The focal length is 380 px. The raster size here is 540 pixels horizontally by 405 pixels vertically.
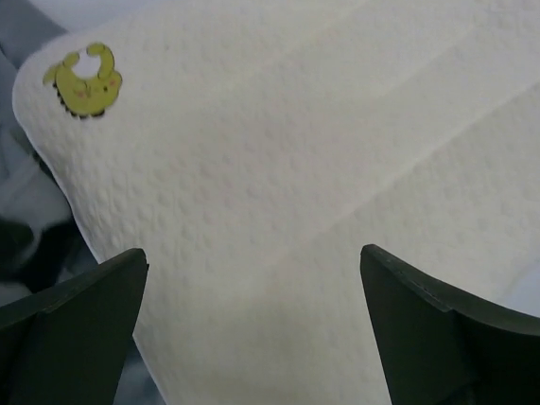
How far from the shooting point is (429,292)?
0.094 metres

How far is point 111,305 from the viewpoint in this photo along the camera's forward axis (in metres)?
0.114

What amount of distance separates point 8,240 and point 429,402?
0.186 metres

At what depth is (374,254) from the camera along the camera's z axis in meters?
0.133

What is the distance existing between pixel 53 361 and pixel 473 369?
0.291 feet

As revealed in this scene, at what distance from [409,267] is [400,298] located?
0.046 feet

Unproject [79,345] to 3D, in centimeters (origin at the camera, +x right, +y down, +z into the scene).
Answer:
(-4.9, 3.7, 9.5)

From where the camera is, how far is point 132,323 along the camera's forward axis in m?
0.132

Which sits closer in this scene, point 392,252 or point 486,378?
point 486,378

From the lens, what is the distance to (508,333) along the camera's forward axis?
0.062 meters

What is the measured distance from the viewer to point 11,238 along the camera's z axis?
17.6cm

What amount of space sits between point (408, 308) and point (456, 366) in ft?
0.084

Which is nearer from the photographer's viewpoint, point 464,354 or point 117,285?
point 464,354

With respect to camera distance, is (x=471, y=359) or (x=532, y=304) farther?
(x=532, y=304)

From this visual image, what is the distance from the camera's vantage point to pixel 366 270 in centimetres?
14.3

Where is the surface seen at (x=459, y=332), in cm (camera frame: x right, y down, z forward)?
(3.8, 2.6, 7.4)

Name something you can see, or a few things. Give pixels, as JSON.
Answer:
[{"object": "little logo", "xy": [84, 82]}]

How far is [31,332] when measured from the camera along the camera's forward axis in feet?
0.250
